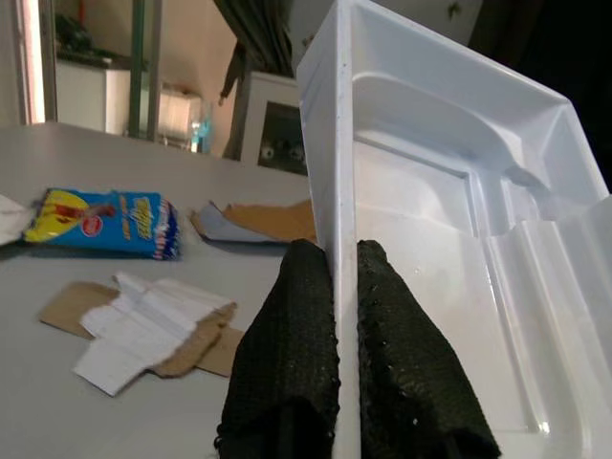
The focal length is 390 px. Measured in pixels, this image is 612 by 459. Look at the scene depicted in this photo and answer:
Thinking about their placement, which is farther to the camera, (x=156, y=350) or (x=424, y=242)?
(x=156, y=350)

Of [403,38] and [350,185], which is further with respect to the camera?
[403,38]

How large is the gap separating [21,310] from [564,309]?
1.145 feet

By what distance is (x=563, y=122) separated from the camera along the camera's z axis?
16.3cm

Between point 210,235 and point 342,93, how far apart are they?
0.359m

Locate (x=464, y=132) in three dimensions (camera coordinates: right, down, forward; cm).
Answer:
(6.6, -3.8, 16.0)

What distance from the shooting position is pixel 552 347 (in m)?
0.136

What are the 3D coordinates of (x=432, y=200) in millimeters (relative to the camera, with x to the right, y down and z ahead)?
(52, -9, 157)

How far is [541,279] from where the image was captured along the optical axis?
0.146 metres

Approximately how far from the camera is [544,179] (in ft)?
0.541

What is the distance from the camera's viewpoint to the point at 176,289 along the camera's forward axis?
35.8 centimetres

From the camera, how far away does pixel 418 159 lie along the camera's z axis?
0.530 feet

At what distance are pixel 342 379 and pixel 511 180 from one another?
0.462 ft

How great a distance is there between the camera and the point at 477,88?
152mm

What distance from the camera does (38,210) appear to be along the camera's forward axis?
0.394m

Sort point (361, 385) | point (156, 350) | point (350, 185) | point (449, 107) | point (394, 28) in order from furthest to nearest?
point (156, 350) → point (449, 107) → point (394, 28) → point (350, 185) → point (361, 385)

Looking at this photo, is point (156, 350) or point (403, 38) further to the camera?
point (156, 350)

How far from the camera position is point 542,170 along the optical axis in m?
0.166

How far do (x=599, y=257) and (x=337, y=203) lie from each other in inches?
4.60

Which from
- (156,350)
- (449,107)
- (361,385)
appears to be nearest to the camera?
(361,385)

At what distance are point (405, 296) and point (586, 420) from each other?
104 mm

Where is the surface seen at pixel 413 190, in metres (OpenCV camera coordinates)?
(0.044, -0.013, 0.154)

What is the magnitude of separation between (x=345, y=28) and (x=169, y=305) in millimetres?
267
